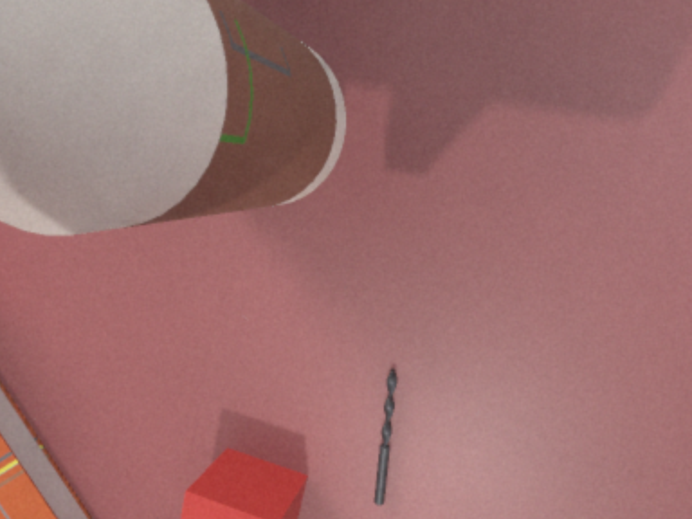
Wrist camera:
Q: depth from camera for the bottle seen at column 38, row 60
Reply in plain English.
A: The camera sees the bottle seen at column 38, row 60 at a depth of 0.096 m.
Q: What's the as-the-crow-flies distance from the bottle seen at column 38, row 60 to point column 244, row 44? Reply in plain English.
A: The 3D distance between the bottle seen at column 38, row 60 and point column 244, row 44 comes to 0.057 m.
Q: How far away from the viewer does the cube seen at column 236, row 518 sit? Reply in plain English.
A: The depth of the cube seen at column 236, row 518 is 0.229 m.
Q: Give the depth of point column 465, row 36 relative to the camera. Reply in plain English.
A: The image puts point column 465, row 36 at a depth of 0.225 m.
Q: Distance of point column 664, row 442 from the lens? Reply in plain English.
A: The image puts point column 664, row 442 at a depth of 0.226 m.
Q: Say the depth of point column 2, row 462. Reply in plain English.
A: From the look of it, point column 2, row 462 is 0.282 m from the camera.
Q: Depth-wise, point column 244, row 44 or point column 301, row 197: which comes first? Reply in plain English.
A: Of point column 244, row 44 and point column 301, row 197, the shallower in depth is point column 244, row 44.
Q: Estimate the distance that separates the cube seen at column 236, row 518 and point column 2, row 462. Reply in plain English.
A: The cube seen at column 236, row 518 and point column 2, row 462 sit about 0.135 m from each other.
